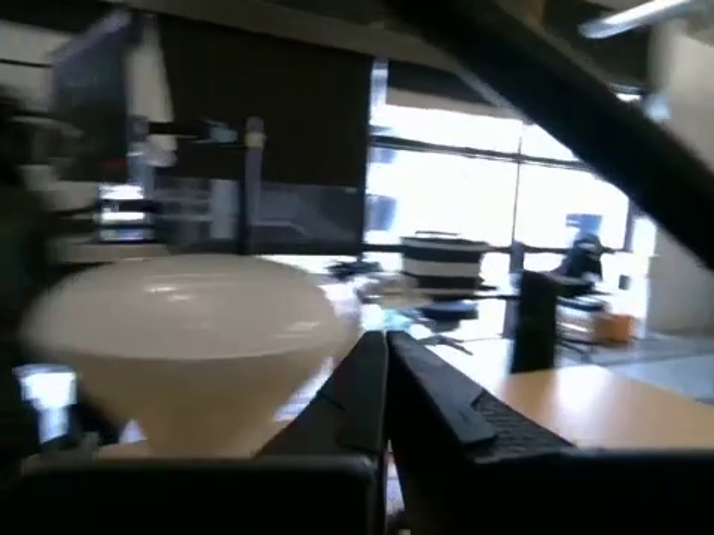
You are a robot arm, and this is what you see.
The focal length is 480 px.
farther from lens, the surface at x=347, y=436 or the surface at x=235, y=23: the surface at x=235, y=23
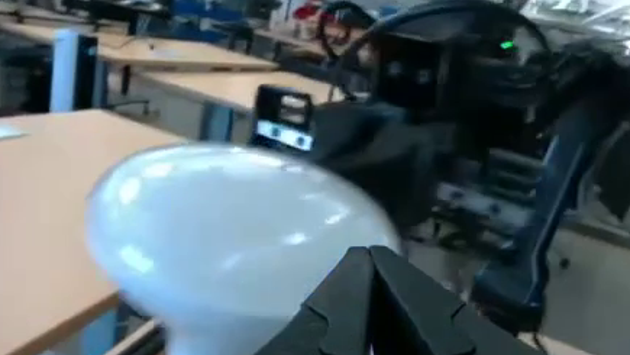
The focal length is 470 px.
farther from lens, the surface at x=89, y=309 or the surface at x=287, y=109: the surface at x=89, y=309
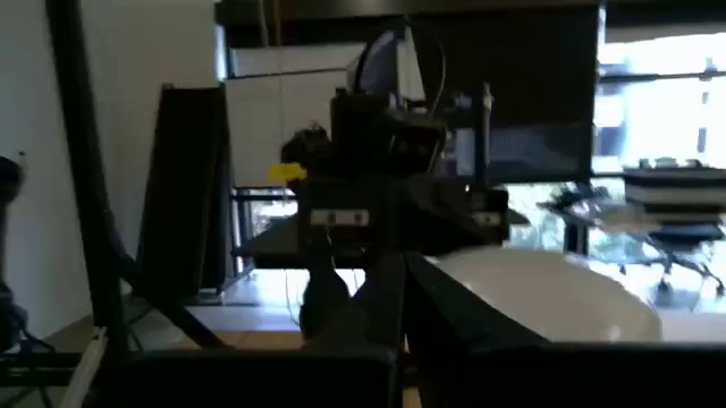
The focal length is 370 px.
farther from lens, the surface at x=431, y=281 or the surface at x=621, y=290: the surface at x=621, y=290
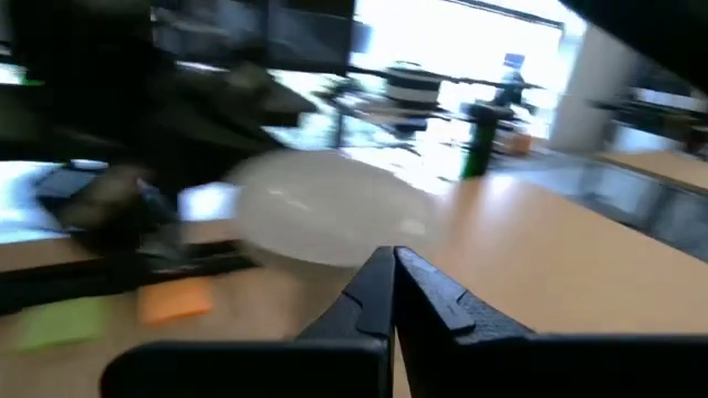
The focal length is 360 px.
farther from lens, the surface at x=147, y=138 or the surface at x=528, y=199: the surface at x=528, y=199
